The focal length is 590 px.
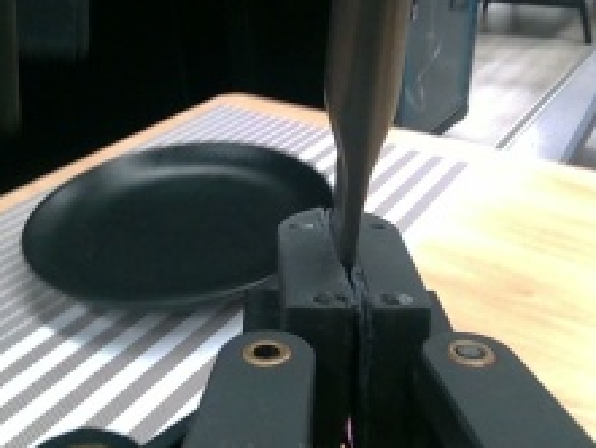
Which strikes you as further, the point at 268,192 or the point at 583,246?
the point at 268,192

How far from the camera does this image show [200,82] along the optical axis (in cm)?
156.9

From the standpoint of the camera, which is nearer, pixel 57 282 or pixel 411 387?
pixel 411 387

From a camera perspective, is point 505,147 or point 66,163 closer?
point 66,163

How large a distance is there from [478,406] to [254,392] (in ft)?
0.078

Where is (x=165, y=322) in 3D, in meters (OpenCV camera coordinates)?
(-0.077, 0.058, 0.342)

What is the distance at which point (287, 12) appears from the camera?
148.1 centimetres

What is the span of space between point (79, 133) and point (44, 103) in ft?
0.364

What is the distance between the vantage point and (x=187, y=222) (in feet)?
1.384

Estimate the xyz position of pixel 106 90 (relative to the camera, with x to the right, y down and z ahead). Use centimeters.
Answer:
(-44.1, -30.8, 133.7)

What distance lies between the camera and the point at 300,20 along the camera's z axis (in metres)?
1.470

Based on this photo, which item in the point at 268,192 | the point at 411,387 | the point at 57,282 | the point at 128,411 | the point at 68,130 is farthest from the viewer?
the point at 68,130

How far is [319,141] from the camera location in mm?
549

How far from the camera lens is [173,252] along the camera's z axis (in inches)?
15.40

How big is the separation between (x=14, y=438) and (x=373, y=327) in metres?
0.261

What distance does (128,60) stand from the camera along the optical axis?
1.364 metres

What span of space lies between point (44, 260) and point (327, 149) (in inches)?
10.53

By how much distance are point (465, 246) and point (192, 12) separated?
126.9 cm

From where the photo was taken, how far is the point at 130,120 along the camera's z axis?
1.417m

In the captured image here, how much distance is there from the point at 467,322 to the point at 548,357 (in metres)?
0.045

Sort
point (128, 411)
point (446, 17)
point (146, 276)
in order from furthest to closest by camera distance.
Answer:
point (446, 17) → point (146, 276) → point (128, 411)

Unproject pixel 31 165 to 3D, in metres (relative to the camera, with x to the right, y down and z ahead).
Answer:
(-0.568, -0.124, 1.230)

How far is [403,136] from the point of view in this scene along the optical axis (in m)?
0.553
